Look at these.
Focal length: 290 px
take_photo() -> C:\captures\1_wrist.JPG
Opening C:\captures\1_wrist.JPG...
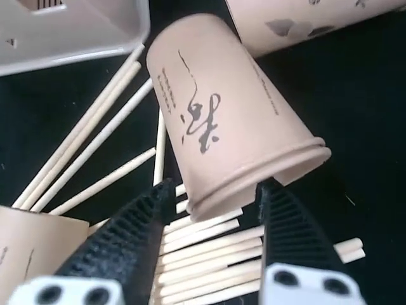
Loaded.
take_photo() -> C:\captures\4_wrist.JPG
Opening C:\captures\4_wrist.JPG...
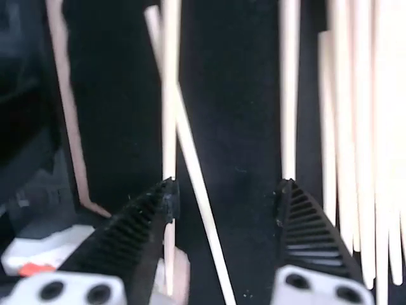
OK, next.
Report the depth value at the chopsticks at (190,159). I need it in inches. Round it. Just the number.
6
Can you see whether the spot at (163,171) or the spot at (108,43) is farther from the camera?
spot at (163,171)
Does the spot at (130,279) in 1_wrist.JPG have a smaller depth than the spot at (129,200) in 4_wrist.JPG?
Yes
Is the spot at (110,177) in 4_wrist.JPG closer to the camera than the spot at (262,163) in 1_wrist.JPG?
No
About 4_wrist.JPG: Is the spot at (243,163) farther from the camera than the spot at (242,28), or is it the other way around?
spot at (243,163)
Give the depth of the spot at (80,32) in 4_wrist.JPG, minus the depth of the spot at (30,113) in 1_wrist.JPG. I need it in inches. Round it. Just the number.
-4
